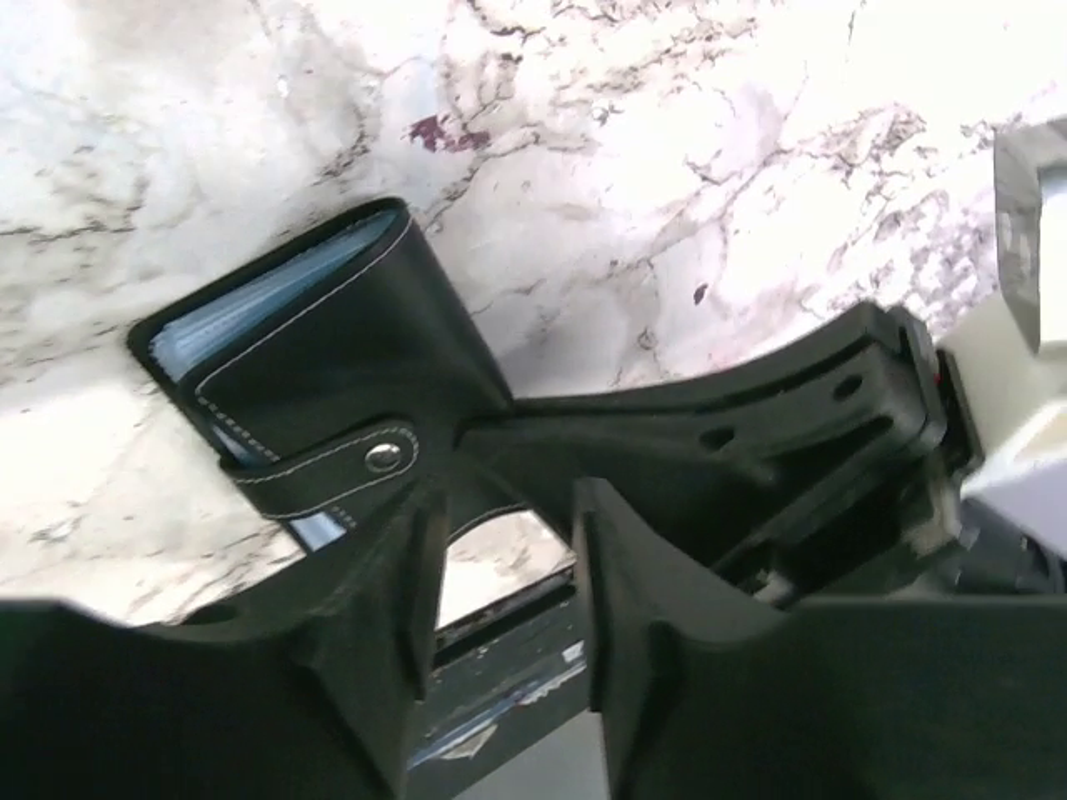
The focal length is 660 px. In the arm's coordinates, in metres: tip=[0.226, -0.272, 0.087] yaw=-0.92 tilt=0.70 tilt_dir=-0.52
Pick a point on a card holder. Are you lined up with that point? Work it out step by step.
Card holder: at (327, 365)
Where the gripper would land, going straight down: (403, 392)
Offset right in the image ≈ -0.018 m
Offset up in the image ≈ 0.014 m
Image right, in the arm's axes = (cos(yaw), sin(yaw)) = (cos(-0.92), sin(-0.92)) = (0.606, -0.796)
Image up, in the arm's axes = (-sin(yaw), cos(yaw)) = (0.796, 0.606)
Move = offset right * image right + offset up * image up = -0.018 * (0.606, -0.796) + 0.014 * (0.796, 0.606) = (0.000, 0.023) m
New position = tip + move = (0.226, -0.272) + (0.000, 0.023) = (0.226, -0.249) m
Distance to move = sqrt(0.000^2 + 0.023^2) = 0.023 m
Lined up (within 0.02 m)? 0.023 >= 0.02, so no
